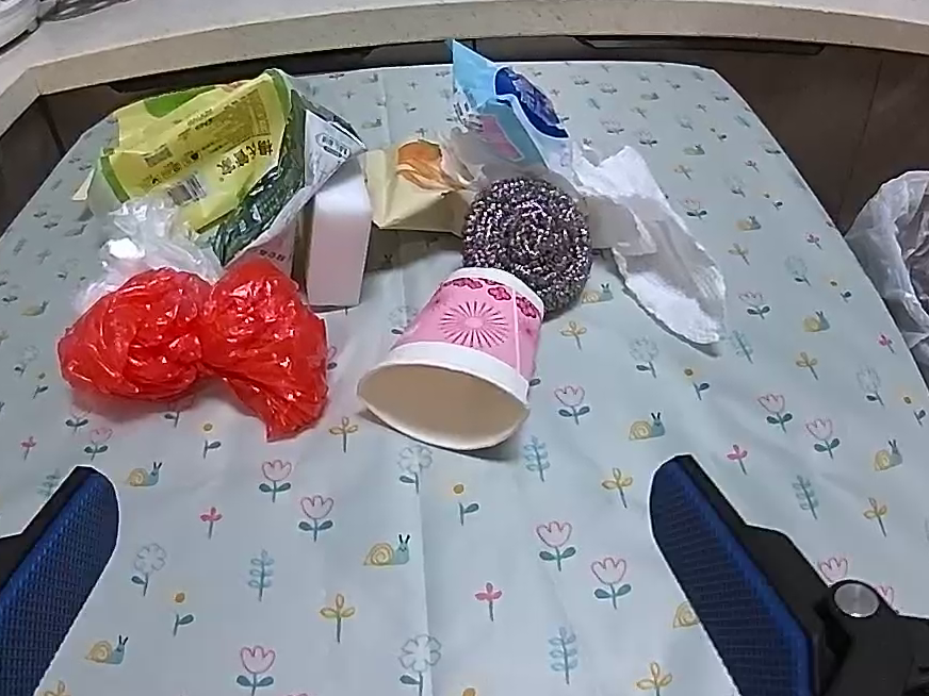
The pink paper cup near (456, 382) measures 9.5 cm across.
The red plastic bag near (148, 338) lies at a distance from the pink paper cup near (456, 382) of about 15.9 cm.
